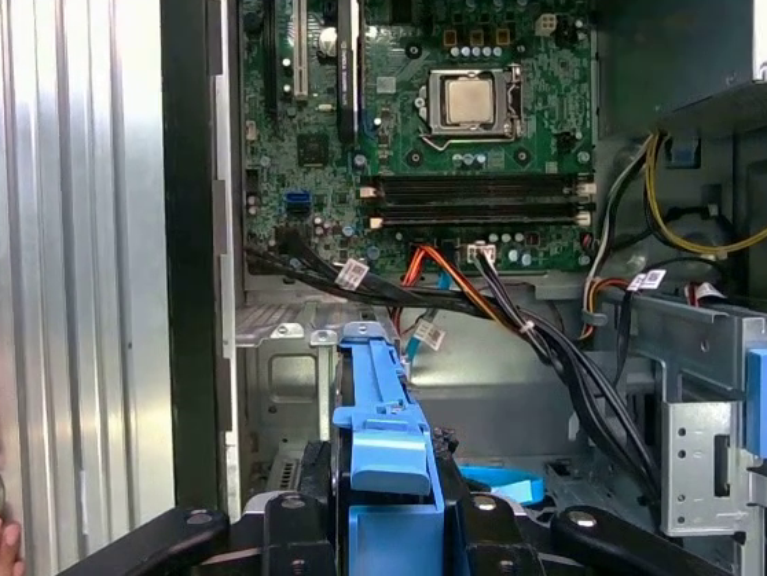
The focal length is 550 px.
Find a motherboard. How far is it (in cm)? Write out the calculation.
Location: (417, 70)
Opposite edges: (243, 100), (591, 97)
Size in the image = √((591 − 243)² + (100 − 97)²) = 348 px
Real size ≈ 24.3 cm
Depth = focal length × real size / size in the image = 550 × 24.3 / 348 = 38.4 cm
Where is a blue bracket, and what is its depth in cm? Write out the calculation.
Location: (764, 377)
Opposite edges: (764, 349), (764, 458)
Size in the image = 458 − 349 = 109 px
Real size ≈ 4.7 cm
Depth = focal length × real size / size in the image = 550 × 4.7 / 109 = 23.7 cm
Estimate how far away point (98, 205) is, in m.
0.398
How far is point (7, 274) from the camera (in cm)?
40.0
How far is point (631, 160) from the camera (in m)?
0.386
